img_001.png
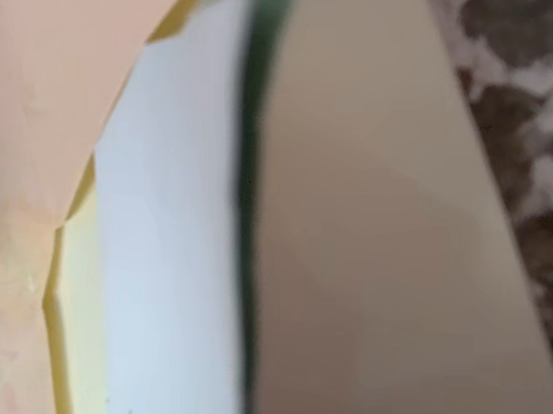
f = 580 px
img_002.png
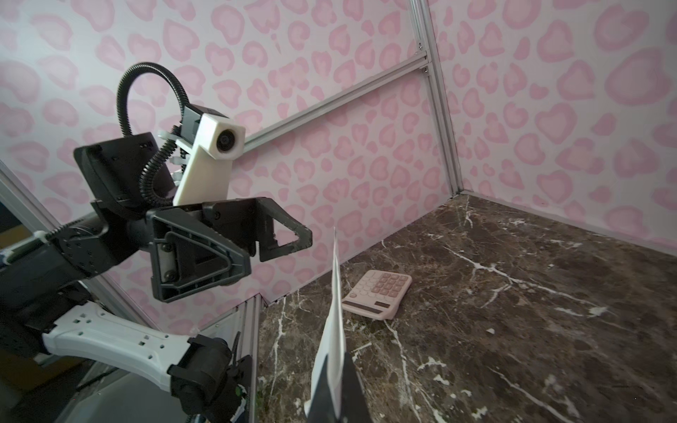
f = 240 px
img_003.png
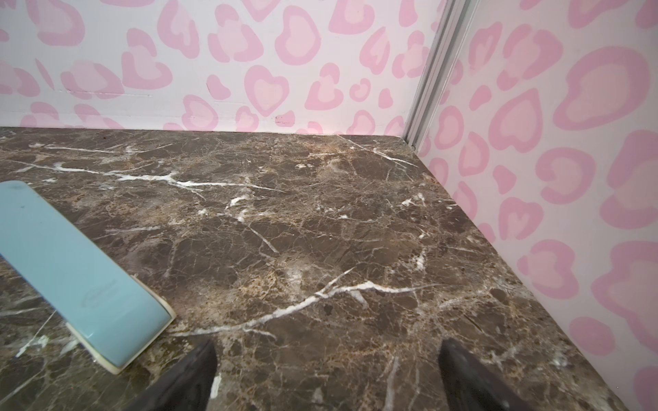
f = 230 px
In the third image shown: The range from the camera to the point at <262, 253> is 22.5 cm.
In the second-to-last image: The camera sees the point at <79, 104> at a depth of 51.6 cm.
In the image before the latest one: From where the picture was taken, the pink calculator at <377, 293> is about 51.1 cm away.
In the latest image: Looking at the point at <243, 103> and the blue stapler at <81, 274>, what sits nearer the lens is the blue stapler at <81, 274>.
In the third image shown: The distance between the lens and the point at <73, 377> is 14.4 cm.
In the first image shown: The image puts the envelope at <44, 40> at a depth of 12.2 cm.
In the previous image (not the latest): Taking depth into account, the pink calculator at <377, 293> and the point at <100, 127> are 71.1 cm apart.
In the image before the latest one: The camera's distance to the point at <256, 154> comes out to 64.0 cm.
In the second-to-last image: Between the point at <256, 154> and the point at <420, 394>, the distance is 59.6 cm.
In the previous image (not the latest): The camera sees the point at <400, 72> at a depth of 64.9 cm.
